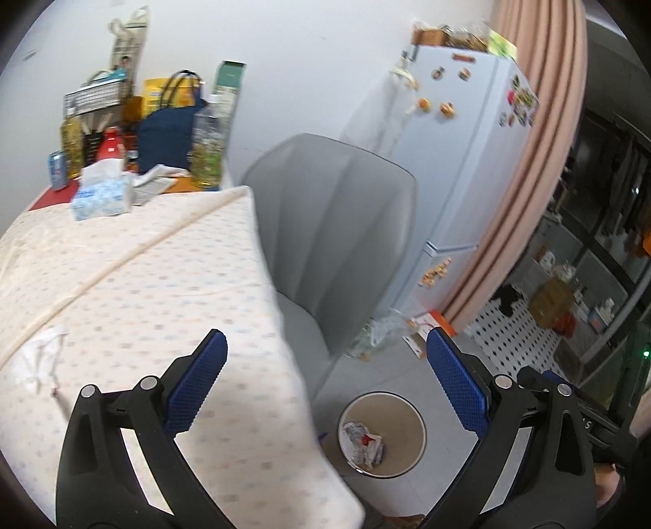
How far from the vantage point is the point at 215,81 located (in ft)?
2.170

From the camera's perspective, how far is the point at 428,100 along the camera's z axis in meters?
0.832

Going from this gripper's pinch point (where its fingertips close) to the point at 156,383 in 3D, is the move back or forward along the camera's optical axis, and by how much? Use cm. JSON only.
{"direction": "back", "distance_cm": 7.0}

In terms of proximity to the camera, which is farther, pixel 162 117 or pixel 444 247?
pixel 444 247

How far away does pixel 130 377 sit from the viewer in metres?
0.180

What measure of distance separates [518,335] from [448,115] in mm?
1815

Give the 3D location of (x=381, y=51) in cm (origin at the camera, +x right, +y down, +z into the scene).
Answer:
(25.8, -96.7, 83.0)

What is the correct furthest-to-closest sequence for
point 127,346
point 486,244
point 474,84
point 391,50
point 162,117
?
point 486,244 > point 391,50 > point 474,84 > point 162,117 > point 127,346

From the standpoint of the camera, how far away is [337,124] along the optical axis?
1.025 meters

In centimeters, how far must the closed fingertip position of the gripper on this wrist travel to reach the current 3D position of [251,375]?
15.9

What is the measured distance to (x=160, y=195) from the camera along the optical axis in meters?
0.463

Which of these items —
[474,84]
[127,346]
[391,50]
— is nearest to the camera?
[127,346]

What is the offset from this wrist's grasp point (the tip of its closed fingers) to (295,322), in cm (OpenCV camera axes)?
(-8.4, 14.0, 55.5)

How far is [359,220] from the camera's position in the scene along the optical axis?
0.587 meters

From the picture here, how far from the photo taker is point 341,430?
0.477m

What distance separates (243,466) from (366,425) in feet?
2.159

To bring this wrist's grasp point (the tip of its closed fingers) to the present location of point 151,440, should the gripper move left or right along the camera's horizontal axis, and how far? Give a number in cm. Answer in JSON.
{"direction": "left", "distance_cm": 4.3}

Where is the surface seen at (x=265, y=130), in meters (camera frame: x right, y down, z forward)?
(-0.248, -0.542, 0.917)

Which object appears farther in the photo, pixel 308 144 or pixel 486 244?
pixel 486 244

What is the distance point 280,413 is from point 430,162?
100.4 centimetres

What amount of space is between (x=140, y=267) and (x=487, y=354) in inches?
71.45

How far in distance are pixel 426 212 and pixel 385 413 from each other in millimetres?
774

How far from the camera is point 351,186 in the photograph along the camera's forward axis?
0.604 m

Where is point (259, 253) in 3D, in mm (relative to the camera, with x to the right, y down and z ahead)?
(-115, -12, 425)

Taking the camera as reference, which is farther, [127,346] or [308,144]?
[308,144]

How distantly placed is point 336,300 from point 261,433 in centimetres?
45.6

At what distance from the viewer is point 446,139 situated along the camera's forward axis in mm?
814
